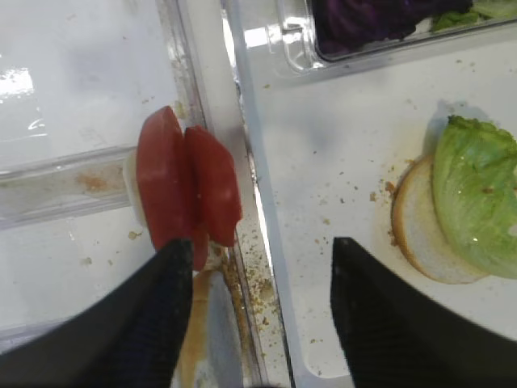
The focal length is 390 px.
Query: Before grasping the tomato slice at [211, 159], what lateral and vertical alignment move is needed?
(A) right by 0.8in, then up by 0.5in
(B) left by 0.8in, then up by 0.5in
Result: B
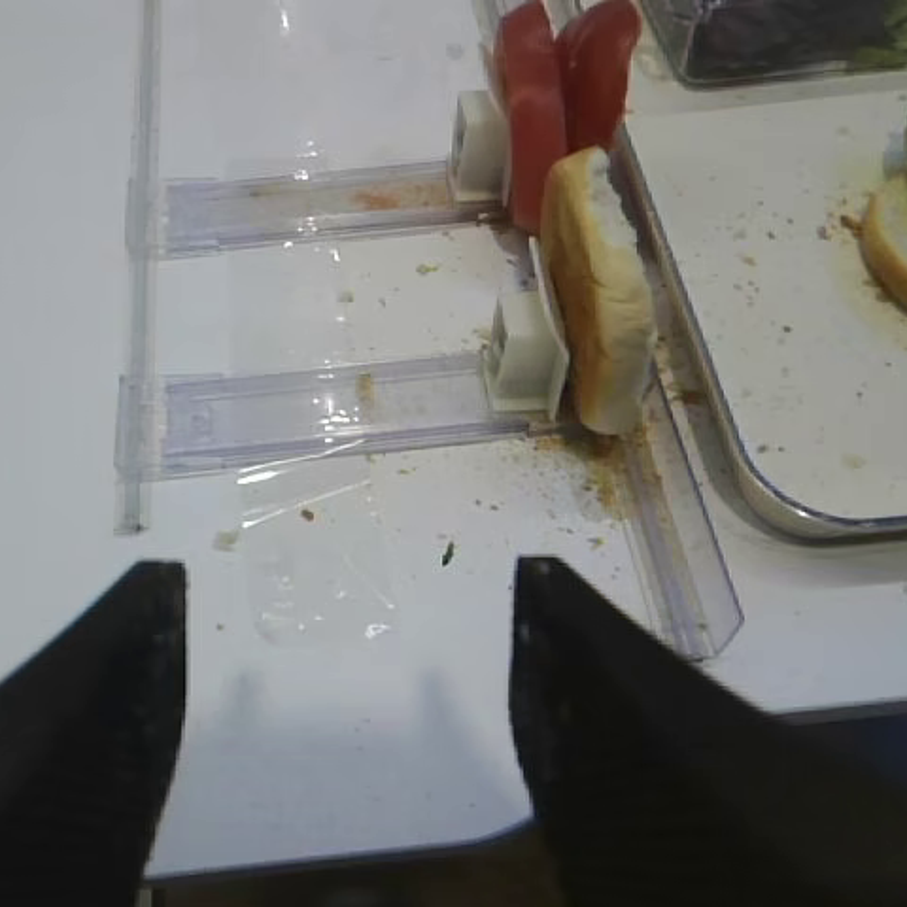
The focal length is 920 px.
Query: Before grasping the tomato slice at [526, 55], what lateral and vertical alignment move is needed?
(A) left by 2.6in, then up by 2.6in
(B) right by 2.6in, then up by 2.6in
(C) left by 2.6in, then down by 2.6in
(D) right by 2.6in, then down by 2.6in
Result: B
